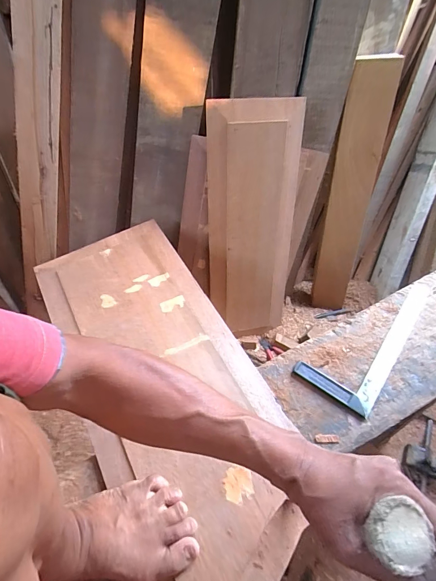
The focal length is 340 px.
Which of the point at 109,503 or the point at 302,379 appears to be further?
the point at 302,379

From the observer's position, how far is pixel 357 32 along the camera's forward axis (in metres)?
0.704

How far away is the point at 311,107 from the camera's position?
0.775 meters

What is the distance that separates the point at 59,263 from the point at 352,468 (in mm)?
647

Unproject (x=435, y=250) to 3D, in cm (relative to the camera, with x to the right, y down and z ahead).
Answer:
(67.1, -12.5, 104.4)

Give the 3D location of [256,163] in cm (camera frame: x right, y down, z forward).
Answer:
(8.5, -28.2, 75.5)

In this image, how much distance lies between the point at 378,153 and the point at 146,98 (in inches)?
22.92

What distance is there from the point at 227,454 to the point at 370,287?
101.7 centimetres

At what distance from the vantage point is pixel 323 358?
1.949 feet

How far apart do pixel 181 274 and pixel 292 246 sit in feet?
1.283

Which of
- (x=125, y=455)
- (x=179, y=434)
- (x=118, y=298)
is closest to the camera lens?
(x=179, y=434)

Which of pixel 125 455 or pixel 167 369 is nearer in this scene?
pixel 167 369

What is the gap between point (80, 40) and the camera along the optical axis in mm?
601

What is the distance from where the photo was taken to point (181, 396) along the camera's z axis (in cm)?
31.6

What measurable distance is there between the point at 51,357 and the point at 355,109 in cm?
86.2

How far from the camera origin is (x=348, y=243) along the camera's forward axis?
41.48 inches

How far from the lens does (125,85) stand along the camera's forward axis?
0.677 meters

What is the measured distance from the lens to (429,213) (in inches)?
40.54

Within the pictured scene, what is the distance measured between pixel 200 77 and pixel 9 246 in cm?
57.6

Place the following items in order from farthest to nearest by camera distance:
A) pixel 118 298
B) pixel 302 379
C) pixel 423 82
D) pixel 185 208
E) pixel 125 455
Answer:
pixel 423 82 > pixel 185 208 > pixel 118 298 > pixel 302 379 > pixel 125 455

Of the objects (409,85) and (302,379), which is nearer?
(302,379)

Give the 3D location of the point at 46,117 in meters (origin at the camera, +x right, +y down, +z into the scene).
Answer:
(-0.325, -0.328, 0.641)

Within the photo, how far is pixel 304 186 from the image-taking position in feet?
2.819
